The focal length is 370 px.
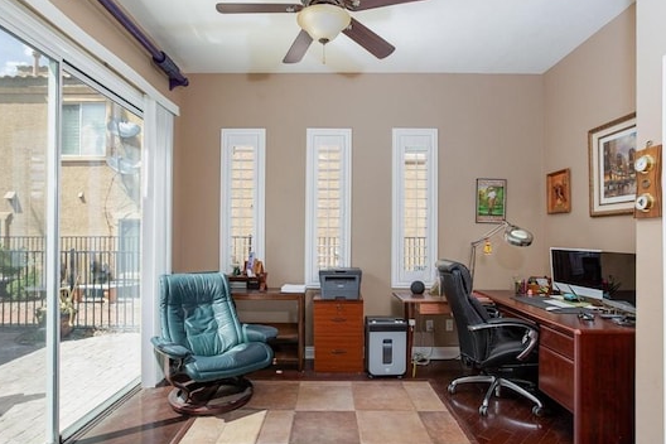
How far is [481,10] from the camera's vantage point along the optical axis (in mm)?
2893

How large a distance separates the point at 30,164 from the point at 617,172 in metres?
4.03

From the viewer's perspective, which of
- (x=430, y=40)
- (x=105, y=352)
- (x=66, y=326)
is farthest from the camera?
(x=430, y=40)

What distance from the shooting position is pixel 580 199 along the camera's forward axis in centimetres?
344

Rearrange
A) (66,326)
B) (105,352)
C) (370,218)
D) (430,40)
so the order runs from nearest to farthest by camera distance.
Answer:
(66,326), (105,352), (430,40), (370,218)

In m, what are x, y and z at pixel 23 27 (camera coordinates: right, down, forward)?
(-1.61, -1.01, 1.95)

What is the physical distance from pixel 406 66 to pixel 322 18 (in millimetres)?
2041

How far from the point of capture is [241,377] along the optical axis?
322cm

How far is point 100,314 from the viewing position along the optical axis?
2765mm

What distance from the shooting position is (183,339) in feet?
9.78

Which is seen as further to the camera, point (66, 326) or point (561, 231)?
point (561, 231)

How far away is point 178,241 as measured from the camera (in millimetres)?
3894

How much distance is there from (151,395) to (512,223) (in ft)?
12.6

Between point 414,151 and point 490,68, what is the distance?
1132 millimetres

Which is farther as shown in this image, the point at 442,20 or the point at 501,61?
the point at 501,61

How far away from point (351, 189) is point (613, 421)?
9.16ft

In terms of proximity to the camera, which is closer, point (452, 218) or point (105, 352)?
point (105, 352)

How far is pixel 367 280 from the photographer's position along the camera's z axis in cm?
401

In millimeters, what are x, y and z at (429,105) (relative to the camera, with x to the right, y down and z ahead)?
(1035, -1249, 4087)

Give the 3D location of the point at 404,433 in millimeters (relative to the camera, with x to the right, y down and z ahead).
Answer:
(479, 1423, 2487)

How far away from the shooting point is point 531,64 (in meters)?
3.89

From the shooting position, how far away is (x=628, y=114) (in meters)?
2.89

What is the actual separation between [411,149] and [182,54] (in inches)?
97.6
